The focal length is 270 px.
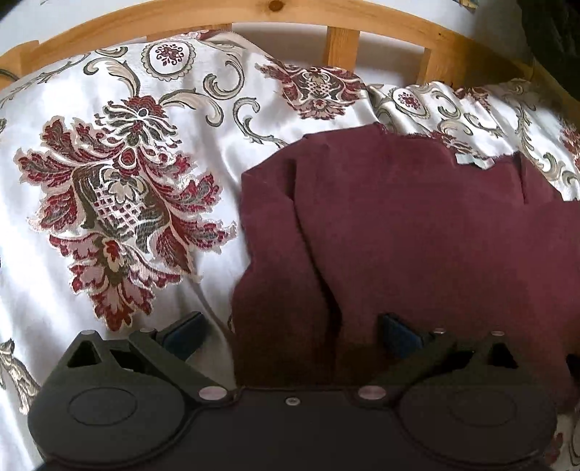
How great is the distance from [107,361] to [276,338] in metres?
0.092

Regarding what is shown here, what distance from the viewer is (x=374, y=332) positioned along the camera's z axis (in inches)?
5.59

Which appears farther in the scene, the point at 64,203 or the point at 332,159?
the point at 332,159

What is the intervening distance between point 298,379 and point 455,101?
457 mm

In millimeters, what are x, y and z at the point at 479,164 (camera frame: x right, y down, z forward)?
(204, -94, 235)

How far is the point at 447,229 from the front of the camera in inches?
7.23

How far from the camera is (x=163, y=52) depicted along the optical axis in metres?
0.211

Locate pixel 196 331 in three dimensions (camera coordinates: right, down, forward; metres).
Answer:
(-0.047, 0.040, 0.123)

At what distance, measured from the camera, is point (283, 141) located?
10.04 inches

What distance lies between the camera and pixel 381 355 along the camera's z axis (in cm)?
13.1

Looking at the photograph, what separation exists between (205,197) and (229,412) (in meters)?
0.168

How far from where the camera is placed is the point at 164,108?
0.202 meters

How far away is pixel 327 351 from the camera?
0.141 meters

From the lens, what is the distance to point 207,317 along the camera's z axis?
0.147 meters

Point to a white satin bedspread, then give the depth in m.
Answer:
[108,180], 0.145 m

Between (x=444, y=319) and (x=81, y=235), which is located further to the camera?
(x=444, y=319)

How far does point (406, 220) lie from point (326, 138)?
0.106 m

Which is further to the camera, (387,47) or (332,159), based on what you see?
(387,47)
